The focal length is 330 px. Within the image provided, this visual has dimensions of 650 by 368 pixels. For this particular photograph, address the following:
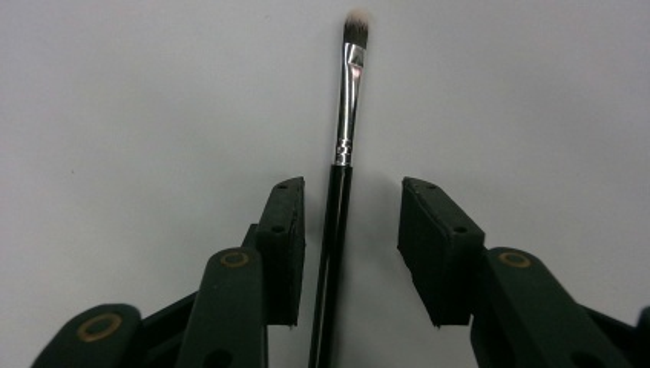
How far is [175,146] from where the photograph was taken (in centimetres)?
11.6

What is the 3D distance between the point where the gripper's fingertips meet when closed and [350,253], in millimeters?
19

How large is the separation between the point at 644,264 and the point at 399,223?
0.303ft

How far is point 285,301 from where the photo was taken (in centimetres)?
7.3

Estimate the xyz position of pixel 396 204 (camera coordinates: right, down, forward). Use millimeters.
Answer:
(25, 7, 118)

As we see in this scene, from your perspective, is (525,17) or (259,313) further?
(525,17)

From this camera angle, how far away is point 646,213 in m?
0.119

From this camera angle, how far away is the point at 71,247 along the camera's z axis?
0.378ft

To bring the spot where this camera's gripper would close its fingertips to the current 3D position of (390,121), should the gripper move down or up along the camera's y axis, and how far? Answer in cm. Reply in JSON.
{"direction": "up", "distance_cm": 2.8}

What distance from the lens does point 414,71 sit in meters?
0.118

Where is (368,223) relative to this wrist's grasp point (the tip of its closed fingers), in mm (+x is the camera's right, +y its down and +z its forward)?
(7, 7, 5)

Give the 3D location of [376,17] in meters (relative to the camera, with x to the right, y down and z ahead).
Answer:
(0.019, -0.059, 0.118)

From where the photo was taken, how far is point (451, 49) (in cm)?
11.9

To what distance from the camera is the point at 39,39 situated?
116mm

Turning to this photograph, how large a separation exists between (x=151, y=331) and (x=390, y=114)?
9.5 centimetres

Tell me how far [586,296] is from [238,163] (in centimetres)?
13.3

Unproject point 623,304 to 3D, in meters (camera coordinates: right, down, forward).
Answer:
(0.107, 0.043, 0.119)

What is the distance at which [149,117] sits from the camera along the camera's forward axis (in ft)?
0.382

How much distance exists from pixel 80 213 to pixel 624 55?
0.662 feet

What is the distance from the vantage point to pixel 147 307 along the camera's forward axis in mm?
116

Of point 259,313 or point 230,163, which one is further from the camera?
point 230,163

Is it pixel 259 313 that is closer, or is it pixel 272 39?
pixel 259 313

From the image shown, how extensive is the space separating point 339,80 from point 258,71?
0.095 feet

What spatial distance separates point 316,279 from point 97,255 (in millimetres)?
77

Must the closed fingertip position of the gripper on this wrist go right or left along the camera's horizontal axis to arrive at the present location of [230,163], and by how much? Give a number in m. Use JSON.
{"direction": "left", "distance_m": 0.042}
